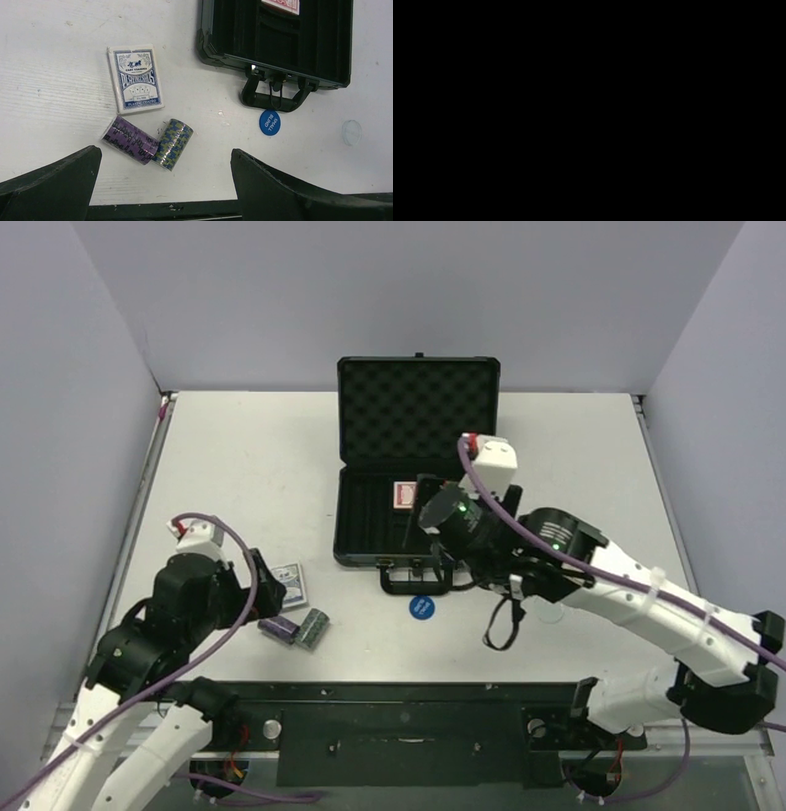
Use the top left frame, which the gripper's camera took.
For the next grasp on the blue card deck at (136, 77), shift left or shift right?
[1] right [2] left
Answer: 2
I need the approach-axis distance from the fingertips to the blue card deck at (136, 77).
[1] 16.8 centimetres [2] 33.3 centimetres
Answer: 1
